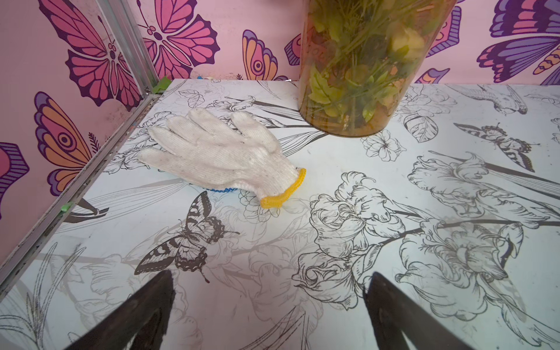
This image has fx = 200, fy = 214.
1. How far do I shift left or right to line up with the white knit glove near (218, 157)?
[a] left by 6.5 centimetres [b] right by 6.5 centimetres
a
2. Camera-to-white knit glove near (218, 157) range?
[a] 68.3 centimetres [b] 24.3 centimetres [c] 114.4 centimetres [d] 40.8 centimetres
b
